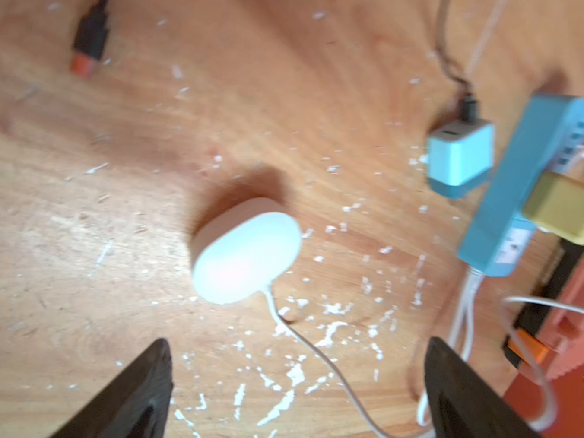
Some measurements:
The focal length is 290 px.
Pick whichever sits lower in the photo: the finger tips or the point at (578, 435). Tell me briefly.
The point at (578, 435) is lower in the photo.
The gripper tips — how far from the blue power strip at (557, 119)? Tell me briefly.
27.7 cm.
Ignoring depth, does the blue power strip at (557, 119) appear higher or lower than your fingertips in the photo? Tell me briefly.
In the photo, the blue power strip at (557, 119) appears higher than the fingertips.
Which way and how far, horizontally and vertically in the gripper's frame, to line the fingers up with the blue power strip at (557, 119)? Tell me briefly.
Go 21.4 cm right and 2.7 cm up.
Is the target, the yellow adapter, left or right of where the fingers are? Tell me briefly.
Confirmed: right.
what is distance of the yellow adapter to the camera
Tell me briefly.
About 22.5 cm from the camera.
